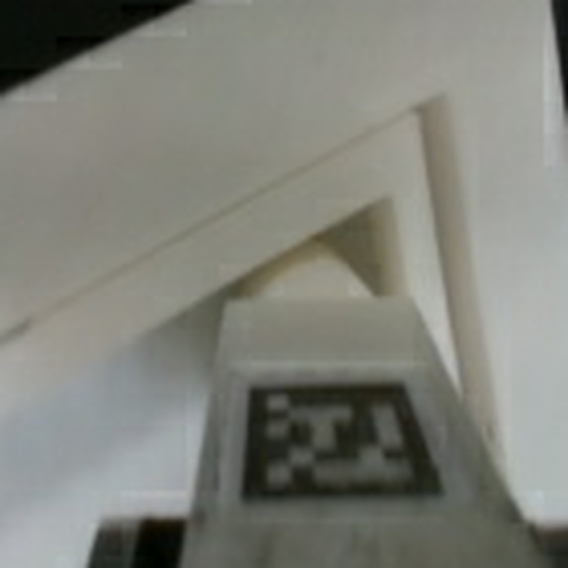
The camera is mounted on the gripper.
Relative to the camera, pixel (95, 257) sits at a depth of 4.1 inches.
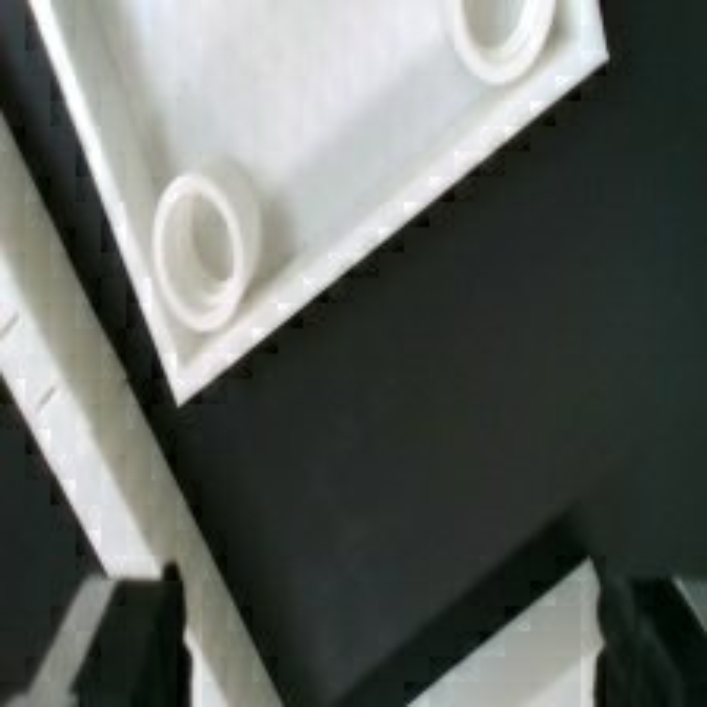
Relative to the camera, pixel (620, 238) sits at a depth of 7.7 inches.
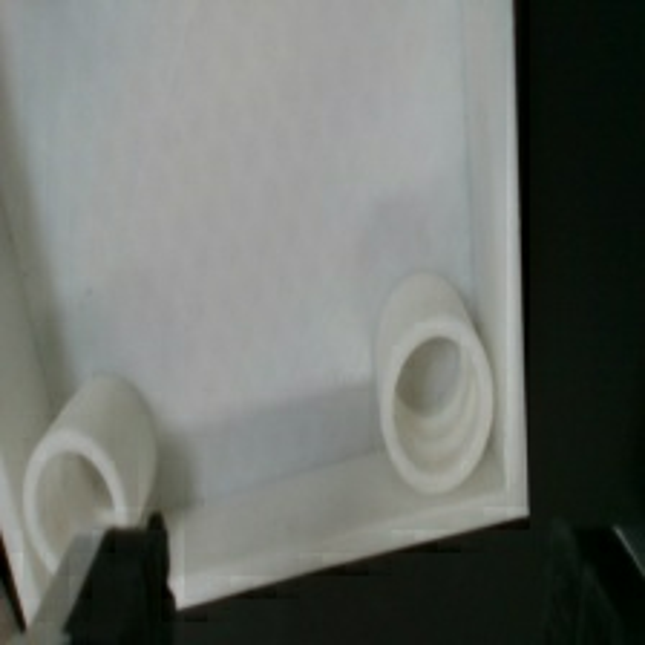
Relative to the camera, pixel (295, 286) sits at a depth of 6.1 inches.
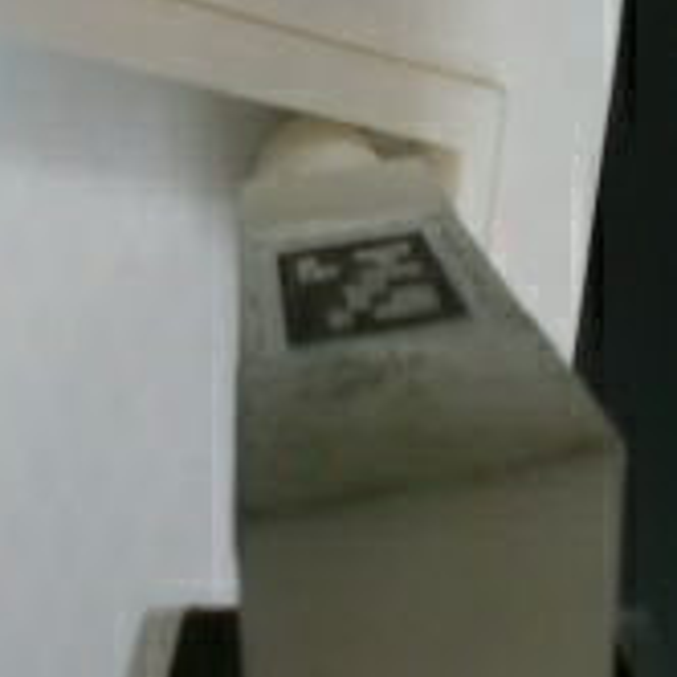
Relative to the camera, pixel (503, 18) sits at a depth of 4.3 inches.
